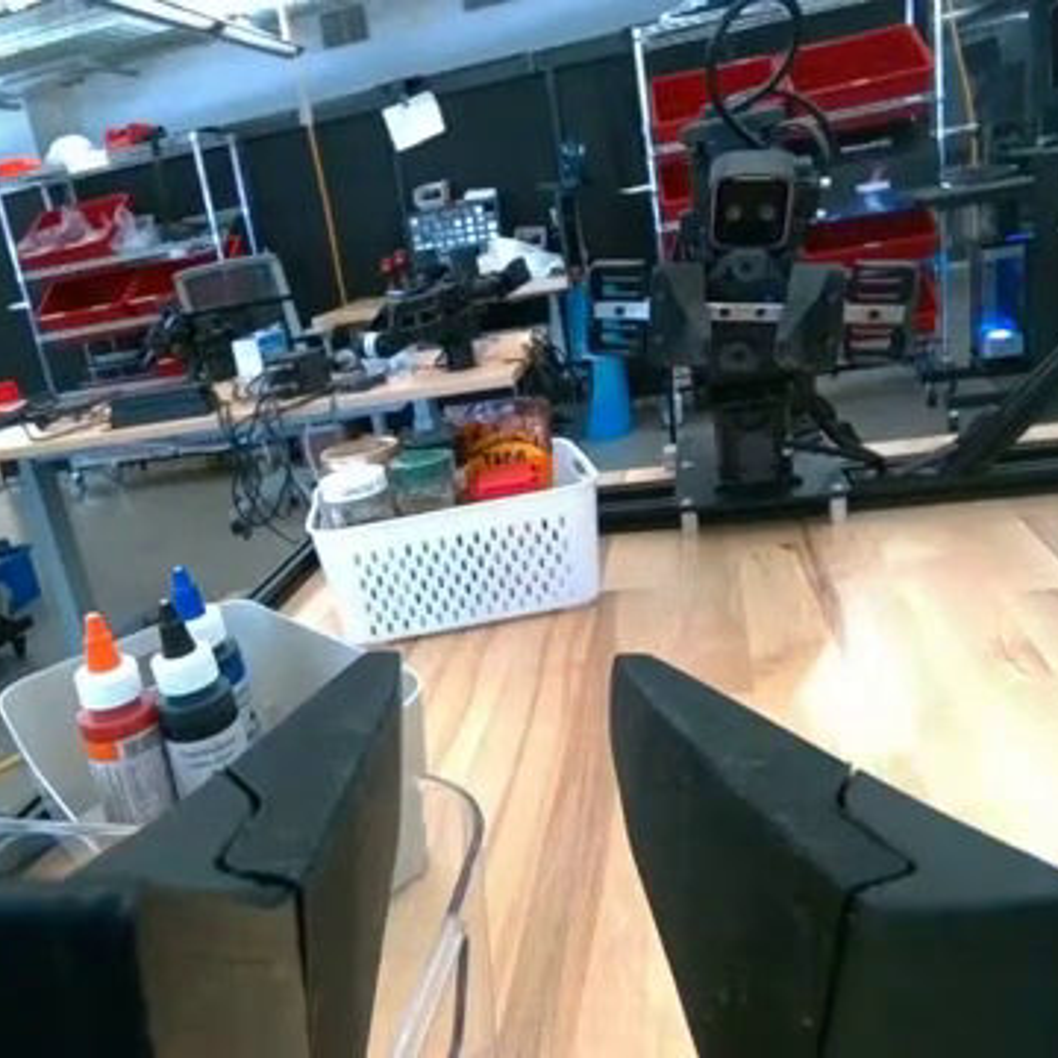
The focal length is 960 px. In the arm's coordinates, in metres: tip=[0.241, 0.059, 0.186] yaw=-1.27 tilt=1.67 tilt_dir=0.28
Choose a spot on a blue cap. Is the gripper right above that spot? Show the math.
Blue cap: at (192, 601)
Going straight down, the gripper lands: below the picture
Offset right in the picture ≈ -0.137 m
Offset up in the picture ≈ 0.334 m
Picture right, in the arm's axes = (cos(yaw), sin(yaw)) = (cos(-1.27), sin(-1.27)) = (0.296, -0.955)
Picture up, in the arm's axes = (-sin(yaw), cos(yaw)) = (0.955, 0.296)
Move = offset right * picture right + offset up * picture up = -0.137 * (0.296, -0.955) + 0.334 * (0.955, 0.296) = (0.278, 0.230) m
Target = tip + move = (0.241, 0.059) + (0.278, 0.230) = (0.519, 0.289) m
Distance to move = sqrt(0.278^2 + 0.230^2) = 0.361 m
Lined up (within 0.02 m)? 0.361 >= 0.02, so no
